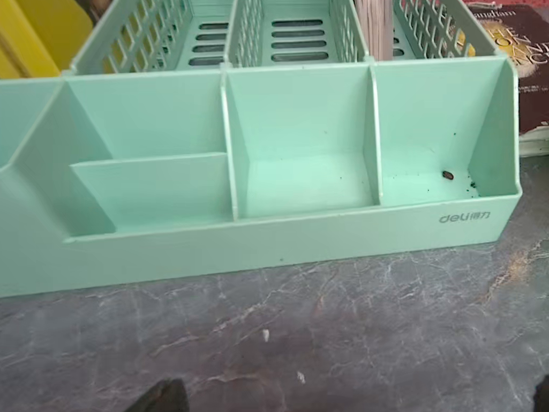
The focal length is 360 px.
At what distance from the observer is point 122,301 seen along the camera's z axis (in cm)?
23.4

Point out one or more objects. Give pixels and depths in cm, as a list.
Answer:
- mint organizer [237,239]: 20.9 cm

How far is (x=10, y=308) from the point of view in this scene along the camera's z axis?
0.244 metres

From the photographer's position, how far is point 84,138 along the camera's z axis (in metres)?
0.224

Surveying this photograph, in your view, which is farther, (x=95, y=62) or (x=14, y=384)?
(x=95, y=62)

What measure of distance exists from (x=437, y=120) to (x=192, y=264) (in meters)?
0.173

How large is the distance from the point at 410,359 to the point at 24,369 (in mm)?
196

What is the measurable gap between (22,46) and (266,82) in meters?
0.156

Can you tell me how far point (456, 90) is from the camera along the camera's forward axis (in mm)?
201

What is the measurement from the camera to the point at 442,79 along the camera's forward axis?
196 mm

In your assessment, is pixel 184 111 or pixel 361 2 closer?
pixel 184 111

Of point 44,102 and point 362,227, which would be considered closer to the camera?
point 362,227

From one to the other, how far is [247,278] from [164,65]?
0.691 feet

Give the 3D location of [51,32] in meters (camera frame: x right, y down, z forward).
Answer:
(-0.136, -0.104, 0.263)

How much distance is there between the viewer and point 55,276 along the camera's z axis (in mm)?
233

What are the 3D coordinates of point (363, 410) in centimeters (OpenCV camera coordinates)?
(4.4, 9.3, 17.4)

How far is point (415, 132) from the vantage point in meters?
0.226

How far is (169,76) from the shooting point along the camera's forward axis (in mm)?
206
